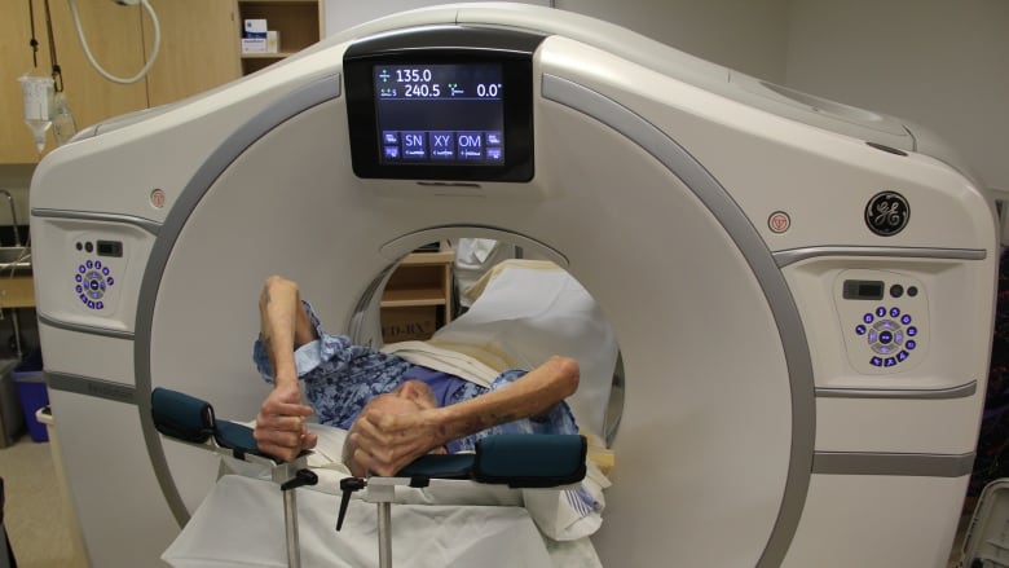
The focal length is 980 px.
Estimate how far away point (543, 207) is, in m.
1.781
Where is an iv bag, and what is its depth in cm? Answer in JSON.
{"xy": [38, 106], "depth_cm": 255.1}
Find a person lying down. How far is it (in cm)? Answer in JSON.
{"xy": [388, 395], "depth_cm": 188.5}
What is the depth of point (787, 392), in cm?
165.5
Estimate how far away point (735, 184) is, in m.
1.620
